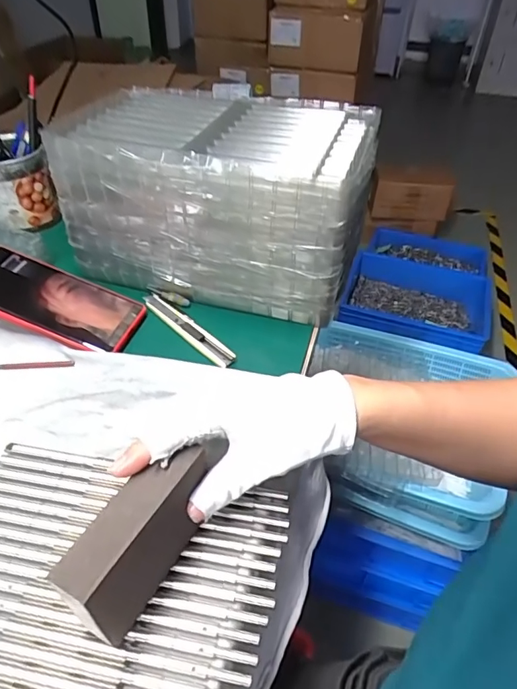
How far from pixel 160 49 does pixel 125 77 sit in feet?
5.442

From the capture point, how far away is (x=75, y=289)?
0.460 m

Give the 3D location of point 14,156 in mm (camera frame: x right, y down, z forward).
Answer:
(-270, -208, 537)

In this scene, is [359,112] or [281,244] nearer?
[281,244]

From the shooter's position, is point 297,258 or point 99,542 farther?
point 297,258

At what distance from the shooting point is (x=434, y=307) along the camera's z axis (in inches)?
56.89

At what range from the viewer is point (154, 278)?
0.481 metres

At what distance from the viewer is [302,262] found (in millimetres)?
422

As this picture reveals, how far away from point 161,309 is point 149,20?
2.388 m

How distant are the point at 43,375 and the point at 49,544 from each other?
156 millimetres

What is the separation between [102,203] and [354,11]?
1.292 metres

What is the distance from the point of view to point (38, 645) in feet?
0.886

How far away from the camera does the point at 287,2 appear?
131.3cm

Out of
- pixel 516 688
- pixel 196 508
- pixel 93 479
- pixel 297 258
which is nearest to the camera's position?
pixel 516 688

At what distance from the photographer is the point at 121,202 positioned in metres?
0.436

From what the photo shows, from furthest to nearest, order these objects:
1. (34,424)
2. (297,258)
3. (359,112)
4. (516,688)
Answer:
(359,112), (297,258), (34,424), (516,688)

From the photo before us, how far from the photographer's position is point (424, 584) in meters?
0.798

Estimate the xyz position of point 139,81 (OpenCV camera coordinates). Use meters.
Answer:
(-0.261, -0.576, 1.061)

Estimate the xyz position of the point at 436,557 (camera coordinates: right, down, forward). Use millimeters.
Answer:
(271, 325, 741)

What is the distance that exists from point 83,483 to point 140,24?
2.602 m

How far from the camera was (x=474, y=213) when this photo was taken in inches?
83.79

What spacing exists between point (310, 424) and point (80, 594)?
158 mm

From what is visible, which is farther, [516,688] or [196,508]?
[196,508]
